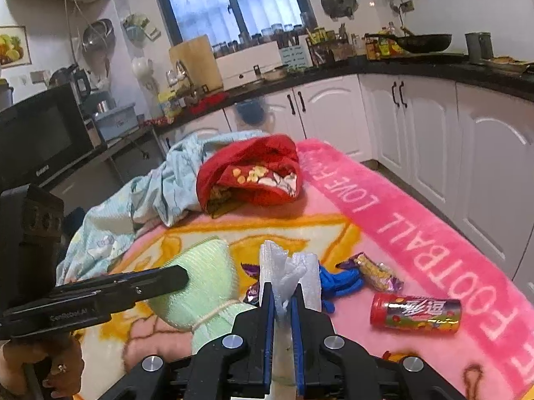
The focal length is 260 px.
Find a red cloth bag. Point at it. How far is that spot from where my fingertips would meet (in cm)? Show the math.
Where the fingertips would meet: pixel (284, 298), depth ≈ 12.9 cm
Red cloth bag: pixel (259, 171), depth ≈ 43.0 cm
Forward = object depth - fingertip depth = 43.0 - 12.9 = 30.1 cm
Right of the fingertips ≈ -4.0 cm
Down from the fingertips ≈ -13.3 cm
Straight-line distance = √(forward² + right² + down²) = √(30.1² + (-4.0)² + (-13.3)²) = 33.1 cm
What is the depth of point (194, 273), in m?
0.186
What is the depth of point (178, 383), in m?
0.063
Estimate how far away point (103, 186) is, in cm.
128.6
